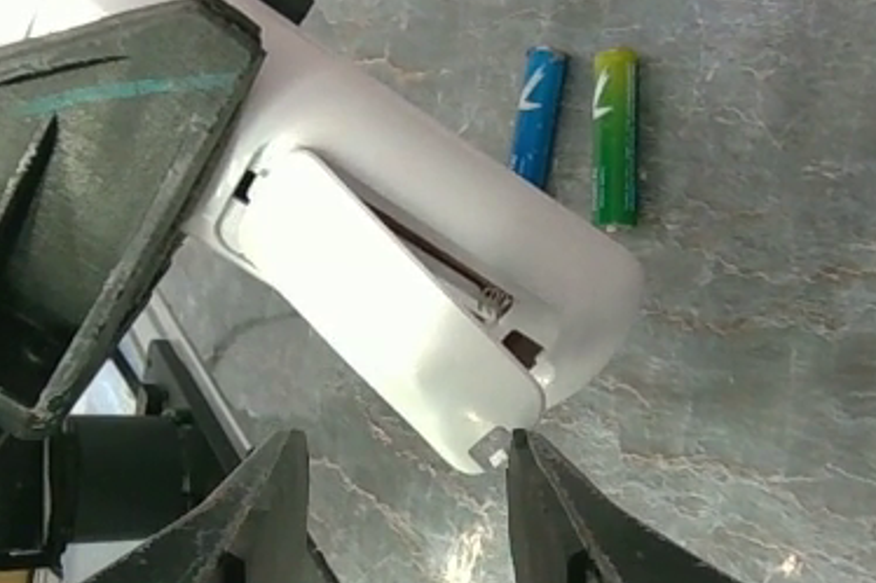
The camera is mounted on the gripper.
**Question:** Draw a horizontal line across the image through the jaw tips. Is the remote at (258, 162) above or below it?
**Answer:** The remote at (258, 162) appears above the jaw tips in the image.

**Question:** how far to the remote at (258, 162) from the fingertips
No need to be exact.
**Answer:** The remote at (258, 162) is 5 centimetres away.

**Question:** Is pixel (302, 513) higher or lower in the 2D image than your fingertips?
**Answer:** Pixel (302, 513) is lower in the 2D image.

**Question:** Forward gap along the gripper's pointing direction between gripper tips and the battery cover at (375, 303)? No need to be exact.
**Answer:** Approx. 2 centimetres.

